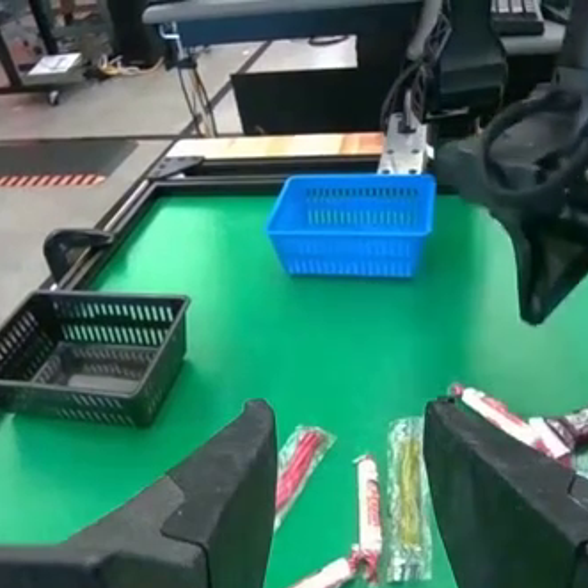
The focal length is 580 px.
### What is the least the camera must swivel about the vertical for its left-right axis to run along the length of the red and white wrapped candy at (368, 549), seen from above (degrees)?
around 85 deg

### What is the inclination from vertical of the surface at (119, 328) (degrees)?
around 12 deg

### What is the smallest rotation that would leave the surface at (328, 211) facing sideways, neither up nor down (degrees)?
around 20 deg

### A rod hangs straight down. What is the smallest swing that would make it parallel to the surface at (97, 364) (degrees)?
around 89 deg

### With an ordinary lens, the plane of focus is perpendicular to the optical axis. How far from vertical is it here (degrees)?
around 37 deg

